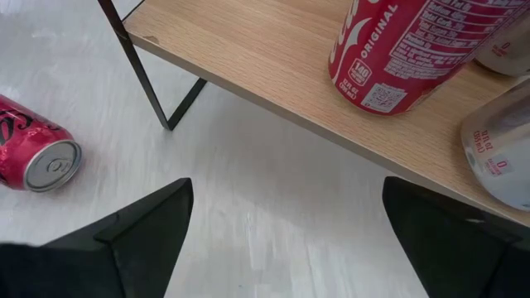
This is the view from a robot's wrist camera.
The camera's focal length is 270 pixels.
How far ahead of the fingertips is the red cola can at (39, 148), measured along the gripper's pointing direction?
A. 11.5 centimetres
B. 6.2 centimetres
C. 40.4 centimetres
D. 21.6 centimetres
A.
Is the gripper currently to the right of the red cola can at (39, 148), so that it must move left?
A. Yes
B. No
A.
